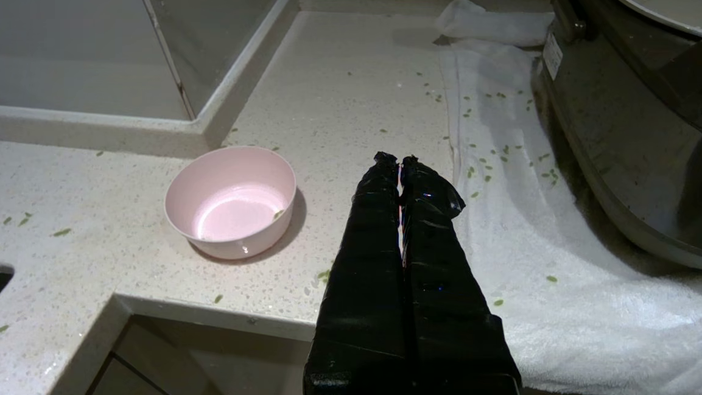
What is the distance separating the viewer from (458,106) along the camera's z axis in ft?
1.720

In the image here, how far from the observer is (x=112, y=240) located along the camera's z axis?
0.403 metres

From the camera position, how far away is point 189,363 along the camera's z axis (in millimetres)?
472

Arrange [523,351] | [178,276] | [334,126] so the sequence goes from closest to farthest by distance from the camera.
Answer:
[523,351] < [178,276] < [334,126]

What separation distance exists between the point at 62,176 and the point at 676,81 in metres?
0.583

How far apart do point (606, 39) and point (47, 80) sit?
0.552m

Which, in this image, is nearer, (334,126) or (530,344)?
(530,344)

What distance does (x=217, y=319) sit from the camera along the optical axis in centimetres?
36.5

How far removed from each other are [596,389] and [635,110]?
219 millimetres

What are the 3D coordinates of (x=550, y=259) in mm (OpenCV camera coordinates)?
(185, 57, 365)

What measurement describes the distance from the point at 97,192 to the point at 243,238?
213 millimetres

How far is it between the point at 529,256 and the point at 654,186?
0.375 feet

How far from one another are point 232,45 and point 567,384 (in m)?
0.518

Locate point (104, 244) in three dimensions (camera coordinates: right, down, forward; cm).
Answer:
(-24.5, 4.6, 40.0)

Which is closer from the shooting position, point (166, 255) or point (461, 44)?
point (166, 255)

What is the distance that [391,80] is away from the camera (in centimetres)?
57.7

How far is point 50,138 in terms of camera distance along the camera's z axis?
486mm

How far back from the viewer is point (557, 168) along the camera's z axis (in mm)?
443

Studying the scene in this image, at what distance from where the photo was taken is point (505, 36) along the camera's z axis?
0.607 m

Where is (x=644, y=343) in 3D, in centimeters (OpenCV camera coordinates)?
(23.6, 11.8, 31.5)

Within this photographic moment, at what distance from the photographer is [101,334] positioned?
0.358m

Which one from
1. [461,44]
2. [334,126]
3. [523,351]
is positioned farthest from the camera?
[461,44]

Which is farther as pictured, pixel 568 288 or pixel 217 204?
pixel 217 204
